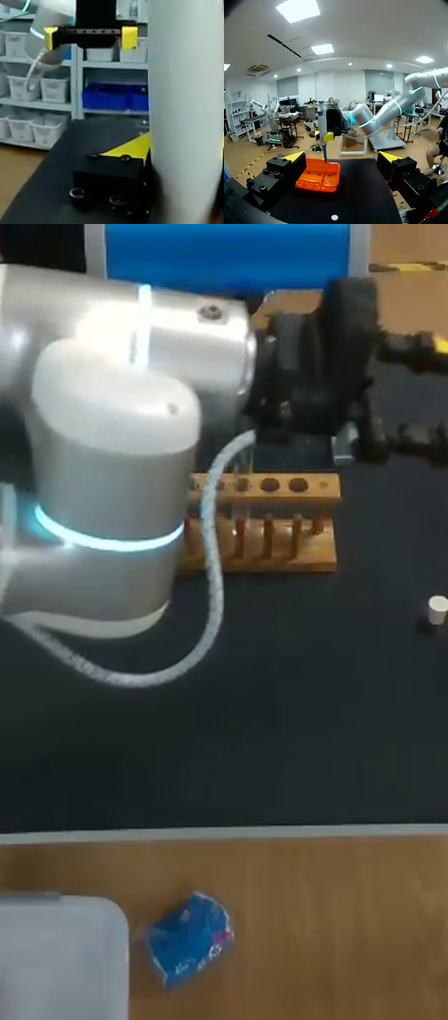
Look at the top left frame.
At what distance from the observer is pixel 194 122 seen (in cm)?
7.1

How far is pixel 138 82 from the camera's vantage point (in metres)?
2.73

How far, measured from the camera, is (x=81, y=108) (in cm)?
229.3

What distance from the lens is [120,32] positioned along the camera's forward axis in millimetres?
367

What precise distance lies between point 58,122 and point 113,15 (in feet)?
7.13

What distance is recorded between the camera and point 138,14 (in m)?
2.12

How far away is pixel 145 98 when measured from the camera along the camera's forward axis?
7.088 ft

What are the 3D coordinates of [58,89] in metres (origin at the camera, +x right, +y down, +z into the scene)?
(-0.523, -0.192, 2.332)

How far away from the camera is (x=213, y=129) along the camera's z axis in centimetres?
7.3

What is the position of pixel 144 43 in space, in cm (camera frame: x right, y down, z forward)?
(29.0, -61.6, 211.8)

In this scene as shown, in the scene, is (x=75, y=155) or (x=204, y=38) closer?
(x=204, y=38)

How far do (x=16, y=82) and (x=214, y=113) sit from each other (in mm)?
2464

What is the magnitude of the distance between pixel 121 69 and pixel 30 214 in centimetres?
238.8

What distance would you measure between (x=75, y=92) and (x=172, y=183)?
222.5 centimetres

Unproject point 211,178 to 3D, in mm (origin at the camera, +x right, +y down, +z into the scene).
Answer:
(32, 24, 76)

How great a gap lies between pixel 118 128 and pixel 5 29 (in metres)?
2.31

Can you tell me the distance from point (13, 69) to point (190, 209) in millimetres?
2961

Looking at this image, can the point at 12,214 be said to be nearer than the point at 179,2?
No

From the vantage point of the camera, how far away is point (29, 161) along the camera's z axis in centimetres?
232.0

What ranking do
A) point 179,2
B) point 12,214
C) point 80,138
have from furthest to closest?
point 80,138 → point 12,214 → point 179,2

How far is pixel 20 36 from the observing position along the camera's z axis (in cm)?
221.5

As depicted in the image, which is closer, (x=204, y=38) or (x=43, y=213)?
(x=204, y=38)

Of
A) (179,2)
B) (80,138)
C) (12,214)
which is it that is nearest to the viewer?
(179,2)
